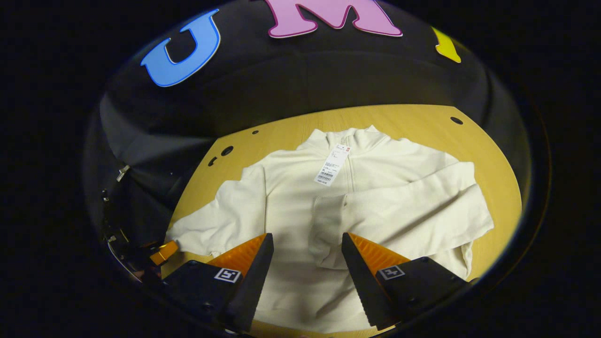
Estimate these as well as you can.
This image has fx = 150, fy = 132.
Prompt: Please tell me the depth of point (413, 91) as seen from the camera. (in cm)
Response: 36.1

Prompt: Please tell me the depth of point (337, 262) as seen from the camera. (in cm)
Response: 16.9

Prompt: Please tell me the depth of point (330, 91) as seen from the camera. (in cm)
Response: 40.8

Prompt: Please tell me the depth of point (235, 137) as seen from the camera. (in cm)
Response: 54.9

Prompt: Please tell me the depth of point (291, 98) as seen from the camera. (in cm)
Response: 43.4

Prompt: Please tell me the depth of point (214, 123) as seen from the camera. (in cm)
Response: 48.5

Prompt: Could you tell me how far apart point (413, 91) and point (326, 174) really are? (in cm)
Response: 50.6

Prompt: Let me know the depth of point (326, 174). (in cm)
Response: 30.2

